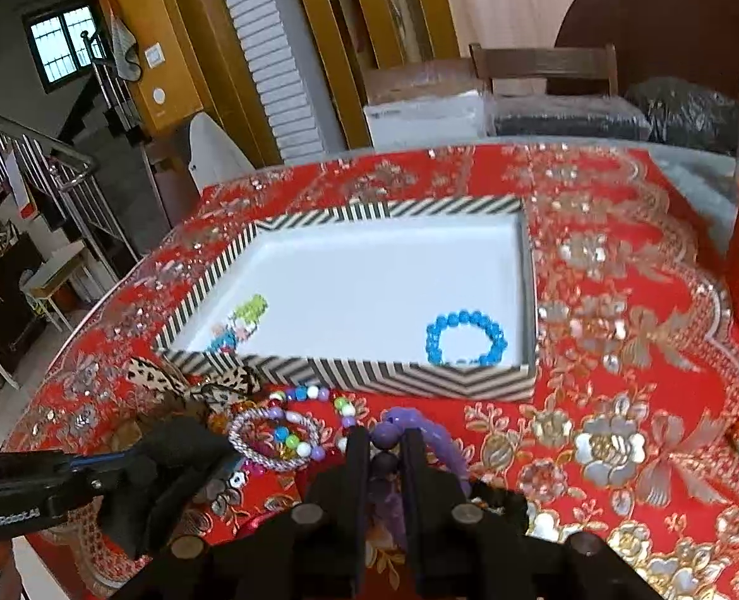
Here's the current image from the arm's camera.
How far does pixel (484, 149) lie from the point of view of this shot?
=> 0.592 m
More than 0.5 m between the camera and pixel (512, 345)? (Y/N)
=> N
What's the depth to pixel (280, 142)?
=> 1.318 m
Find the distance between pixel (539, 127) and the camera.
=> 0.640 m
